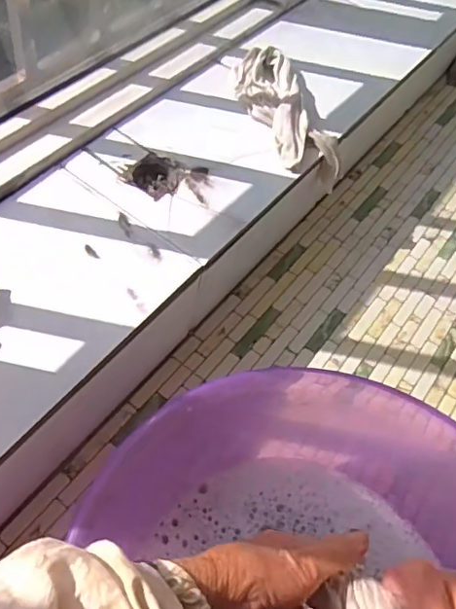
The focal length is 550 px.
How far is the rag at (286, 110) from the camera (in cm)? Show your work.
Edge pixels: (245, 54), (335, 184)
Real size ≈ 20.3 cm
Apparent size = √((335 - 245)² + (184 - 54)²) = 158 px
Depth = focal length · real size / apparent size = 550 · 20.3 / 158 = 70.7 cm
